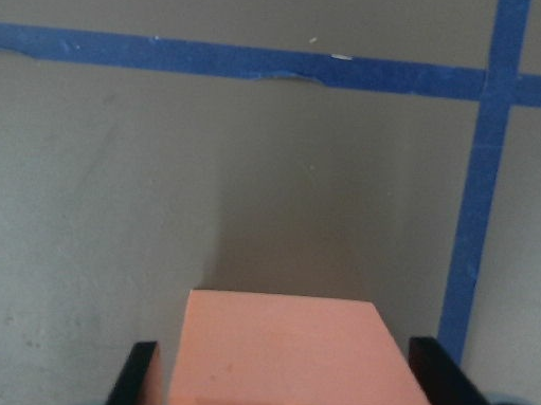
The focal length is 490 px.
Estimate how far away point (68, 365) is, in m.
0.174
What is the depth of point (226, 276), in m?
0.167
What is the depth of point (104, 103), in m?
0.156
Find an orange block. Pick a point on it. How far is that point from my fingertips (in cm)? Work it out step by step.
Where the fingertips would meet: pixel (282, 358), depth: about 16.0 cm
Orange block: pixel (270, 364), depth: about 12.0 cm
Forward = object depth - fingertip depth = 12.0 - 16.0 = -4.0 cm
Right of the fingertips: about -0.6 cm
Down from the fingertips: about -1.3 cm
Distance = sqrt(forward^2 + right^2 + down^2) = sqrt((-4.0)^2 + (-0.6)^2 + (-1.3)^2) = 4.2 cm
